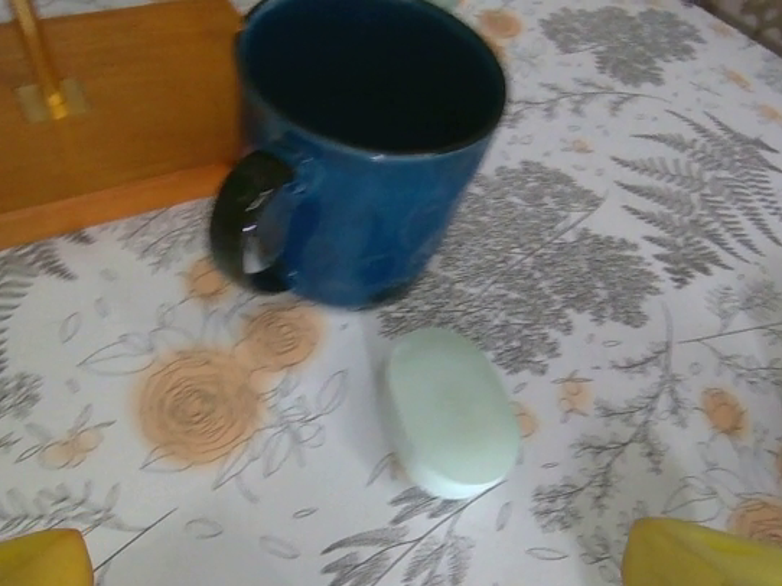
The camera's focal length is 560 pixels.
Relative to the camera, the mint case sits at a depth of 185 millimeters.
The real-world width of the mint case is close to 43 millimeters.
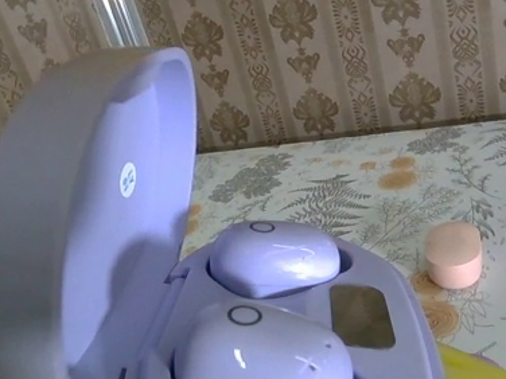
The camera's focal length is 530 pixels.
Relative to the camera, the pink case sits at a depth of 375 millimeters.
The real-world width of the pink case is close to 40 millimeters.
